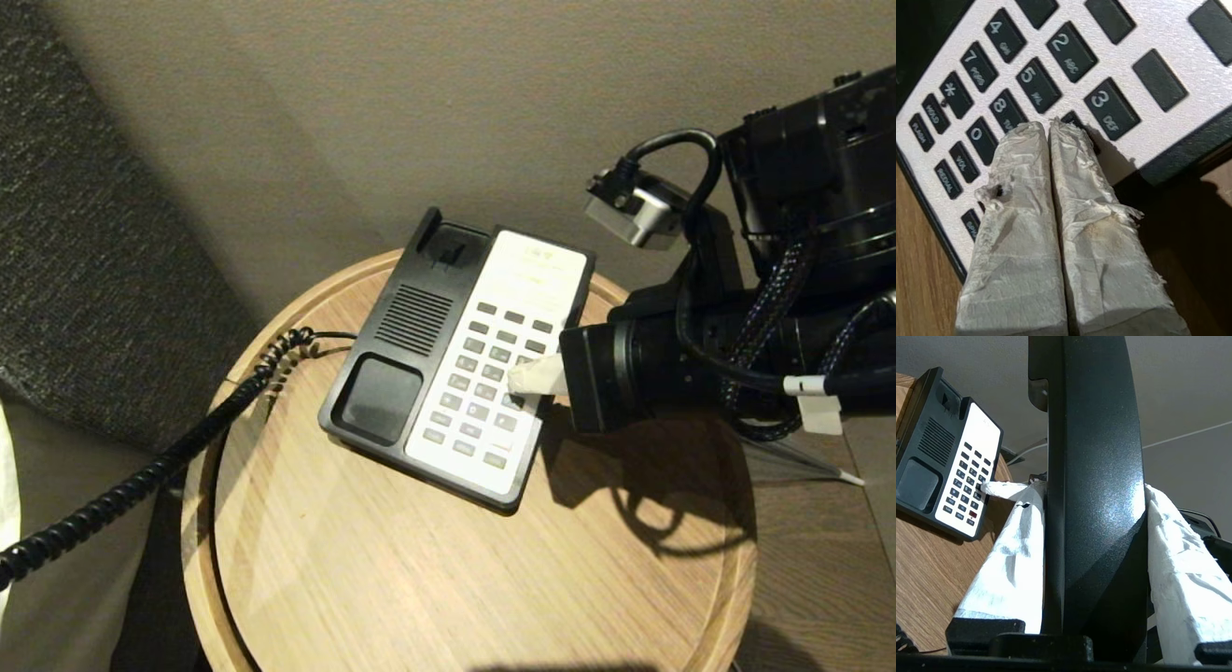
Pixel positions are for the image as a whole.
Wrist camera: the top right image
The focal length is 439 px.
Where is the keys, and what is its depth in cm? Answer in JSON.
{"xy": [1040, 86], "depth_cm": 13.1}
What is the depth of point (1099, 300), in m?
0.07
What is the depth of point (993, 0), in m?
0.14
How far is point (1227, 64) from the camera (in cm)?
9.8
